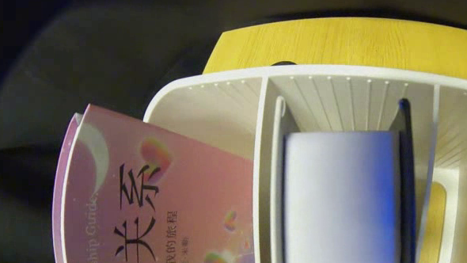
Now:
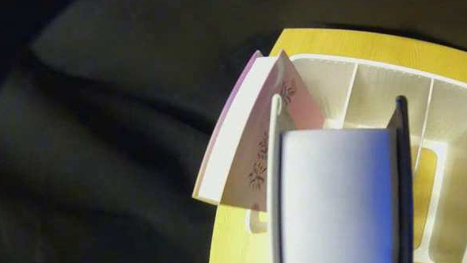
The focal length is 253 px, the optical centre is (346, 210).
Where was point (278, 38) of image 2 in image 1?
[215, 46]
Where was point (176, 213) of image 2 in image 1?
out of view
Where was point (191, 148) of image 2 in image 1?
hidden
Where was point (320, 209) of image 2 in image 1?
moved
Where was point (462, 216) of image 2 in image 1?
out of view
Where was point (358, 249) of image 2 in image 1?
moved
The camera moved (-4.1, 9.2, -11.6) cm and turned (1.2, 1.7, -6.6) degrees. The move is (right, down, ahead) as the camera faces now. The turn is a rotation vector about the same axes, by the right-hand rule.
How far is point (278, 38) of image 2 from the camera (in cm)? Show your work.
In image 1: (215, 46)
Lens distortion: too large to triangulate
Depth by eye ≈ 39.8 cm
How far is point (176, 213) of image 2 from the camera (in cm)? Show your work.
In image 1: out of view, so can't triangulate
Depth by eye ≈ 60.2 cm
